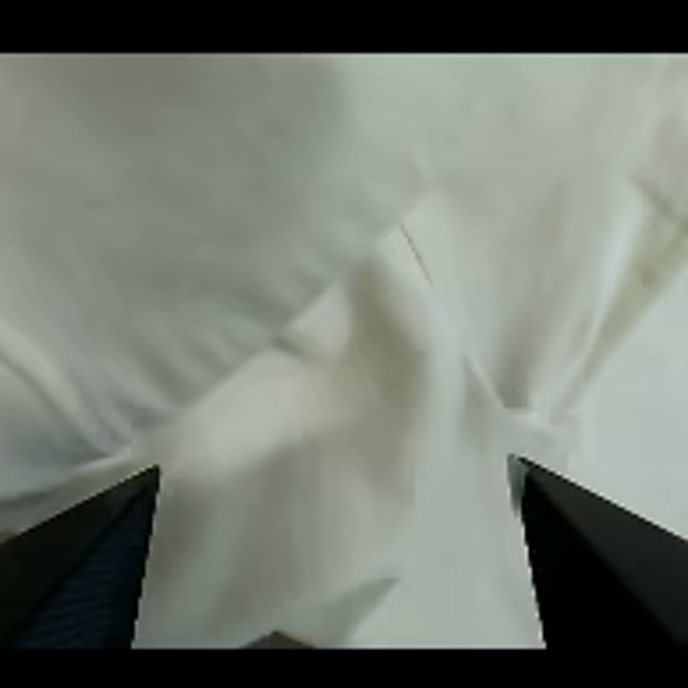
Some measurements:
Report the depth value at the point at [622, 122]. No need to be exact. 252 millimetres
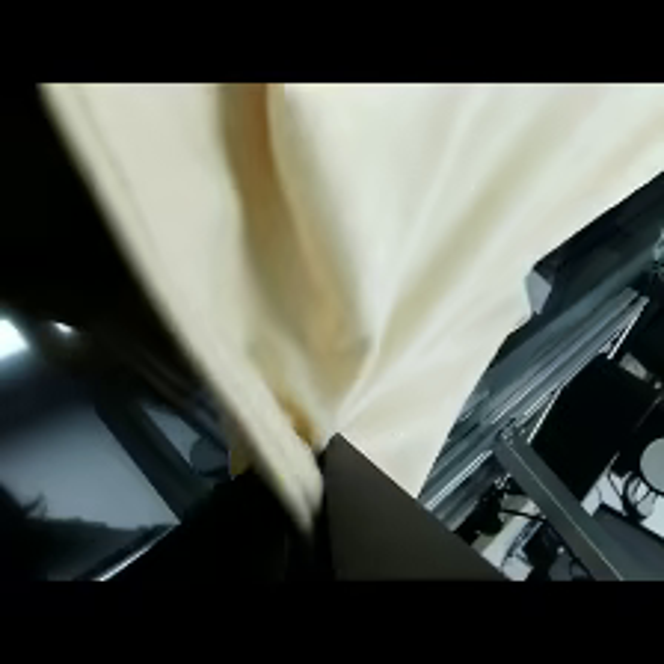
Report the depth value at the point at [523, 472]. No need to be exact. 543 millimetres
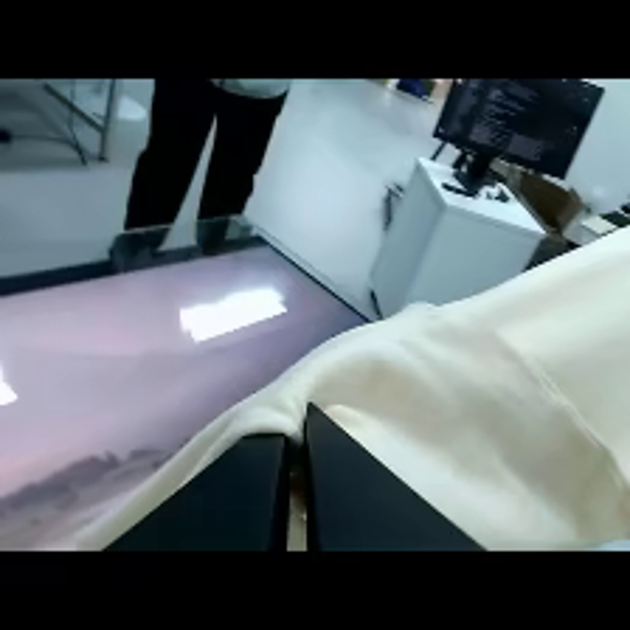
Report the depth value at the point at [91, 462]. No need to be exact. 848 millimetres
